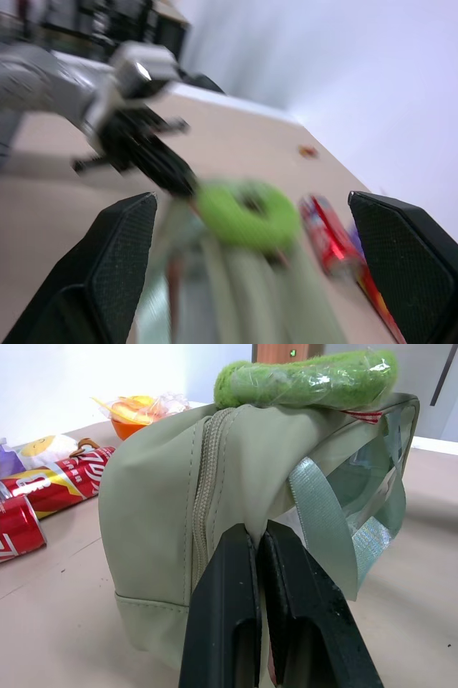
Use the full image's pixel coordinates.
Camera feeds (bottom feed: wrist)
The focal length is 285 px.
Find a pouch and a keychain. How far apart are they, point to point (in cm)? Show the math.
Pouch: at (157, 487), depth ≈ 11.3 cm
Keychain: at (307, 376), depth ≈ 11.0 cm
Gap across the image ≈ 7.3 cm
Depth gap = 11.3 − 11.0 = 0.3 cm
Distance = √(gap across the image² + depth gap²) = √(7.3² + 0.3²) = 7.3 cm
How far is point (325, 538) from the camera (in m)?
0.119
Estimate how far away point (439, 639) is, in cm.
20.3
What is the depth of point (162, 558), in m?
0.123
